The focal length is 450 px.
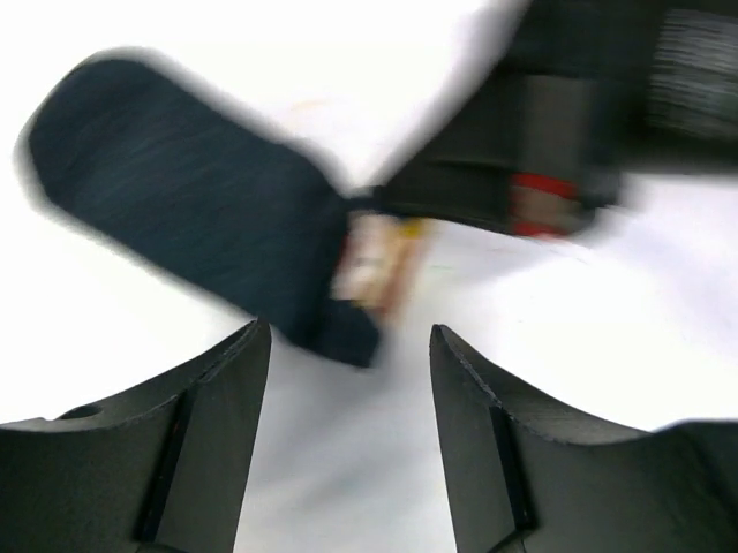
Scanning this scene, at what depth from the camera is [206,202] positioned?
19.8cm

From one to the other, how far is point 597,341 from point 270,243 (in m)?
0.210

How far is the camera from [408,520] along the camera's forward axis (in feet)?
0.740

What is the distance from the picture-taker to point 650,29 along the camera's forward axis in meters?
0.119

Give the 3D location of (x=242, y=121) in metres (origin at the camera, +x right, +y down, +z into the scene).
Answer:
(-0.060, -0.076, 0.215)

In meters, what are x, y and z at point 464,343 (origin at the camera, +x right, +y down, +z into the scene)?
(0.026, 0.018, 0.123)

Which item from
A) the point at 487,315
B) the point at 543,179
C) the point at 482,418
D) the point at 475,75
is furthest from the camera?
the point at 487,315

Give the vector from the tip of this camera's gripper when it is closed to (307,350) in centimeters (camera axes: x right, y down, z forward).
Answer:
(-2.2, 1.5, 5.9)

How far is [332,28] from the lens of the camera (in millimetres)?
238

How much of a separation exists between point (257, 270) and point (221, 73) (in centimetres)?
9.8

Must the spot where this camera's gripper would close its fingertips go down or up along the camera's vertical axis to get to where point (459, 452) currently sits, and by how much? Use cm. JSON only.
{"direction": "down", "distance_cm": 2.2}

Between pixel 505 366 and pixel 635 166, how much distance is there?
0.145 meters

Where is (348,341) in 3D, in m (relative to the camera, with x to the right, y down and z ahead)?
(-0.008, 0.027, 0.200)

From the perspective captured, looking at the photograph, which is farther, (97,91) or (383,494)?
(383,494)

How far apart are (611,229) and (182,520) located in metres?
0.297

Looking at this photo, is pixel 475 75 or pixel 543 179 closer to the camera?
pixel 543 179

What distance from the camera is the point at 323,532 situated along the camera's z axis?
21.0 cm

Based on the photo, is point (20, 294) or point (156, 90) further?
point (156, 90)

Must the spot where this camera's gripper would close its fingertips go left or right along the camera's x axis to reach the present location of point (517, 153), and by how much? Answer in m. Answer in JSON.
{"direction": "right", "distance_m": 0.054}

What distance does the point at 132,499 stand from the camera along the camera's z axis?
6.5 cm

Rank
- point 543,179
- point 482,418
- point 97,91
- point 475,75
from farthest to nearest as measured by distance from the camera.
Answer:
point 97,91 > point 475,75 > point 543,179 > point 482,418

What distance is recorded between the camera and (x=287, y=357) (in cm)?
21.3

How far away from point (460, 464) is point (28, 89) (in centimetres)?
21.9

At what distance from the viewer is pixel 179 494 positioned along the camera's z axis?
81mm

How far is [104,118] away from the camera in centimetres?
19.0

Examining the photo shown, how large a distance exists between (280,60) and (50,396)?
184 millimetres

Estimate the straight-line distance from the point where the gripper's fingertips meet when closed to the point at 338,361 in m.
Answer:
0.055
